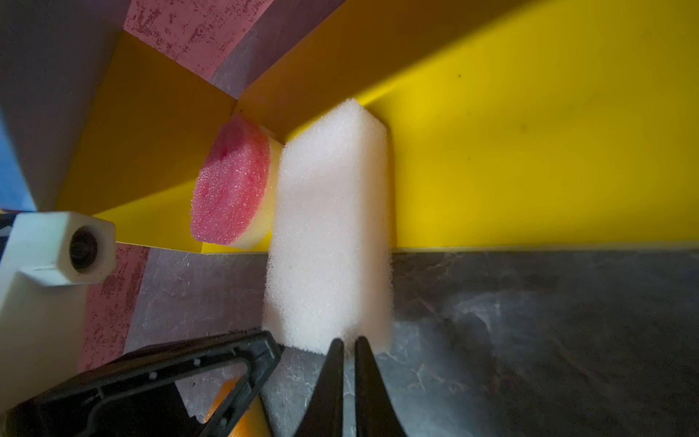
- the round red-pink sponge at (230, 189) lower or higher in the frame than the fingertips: Higher
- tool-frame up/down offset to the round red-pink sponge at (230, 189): Up: 2 cm
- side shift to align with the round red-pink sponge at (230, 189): Left: 8 cm
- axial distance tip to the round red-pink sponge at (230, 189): 11 cm
